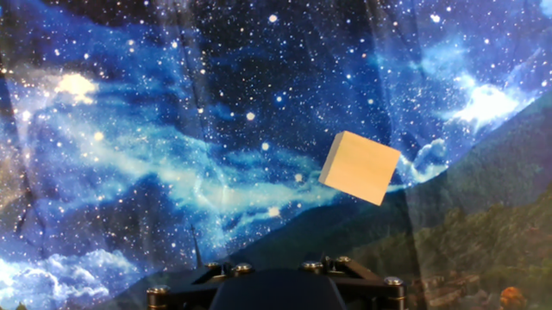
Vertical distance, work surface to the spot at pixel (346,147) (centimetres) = 5.6
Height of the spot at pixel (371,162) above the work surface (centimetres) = 5.7
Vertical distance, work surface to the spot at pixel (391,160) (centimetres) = 5.6
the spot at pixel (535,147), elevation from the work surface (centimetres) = 0.0
